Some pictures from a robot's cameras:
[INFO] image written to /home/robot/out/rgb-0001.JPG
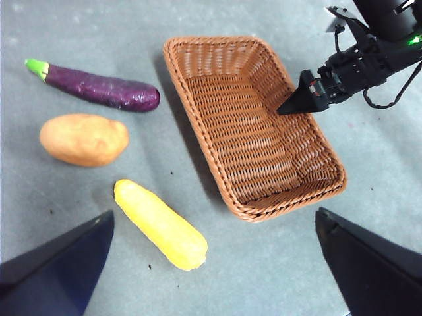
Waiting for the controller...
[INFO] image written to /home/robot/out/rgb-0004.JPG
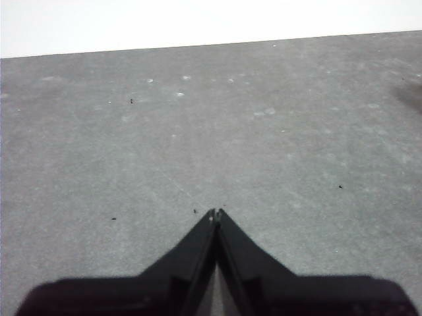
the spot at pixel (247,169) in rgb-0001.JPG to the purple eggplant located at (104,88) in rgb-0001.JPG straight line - 22.7 cm
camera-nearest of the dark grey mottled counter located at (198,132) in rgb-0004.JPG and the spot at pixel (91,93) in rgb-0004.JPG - The dark grey mottled counter located at (198,132) in rgb-0004.JPG
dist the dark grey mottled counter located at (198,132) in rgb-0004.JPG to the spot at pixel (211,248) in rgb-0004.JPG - 28.5 cm
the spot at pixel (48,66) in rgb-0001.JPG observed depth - 38.5 cm
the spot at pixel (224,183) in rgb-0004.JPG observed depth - 30.4 cm
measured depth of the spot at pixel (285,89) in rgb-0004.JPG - 49.0 cm
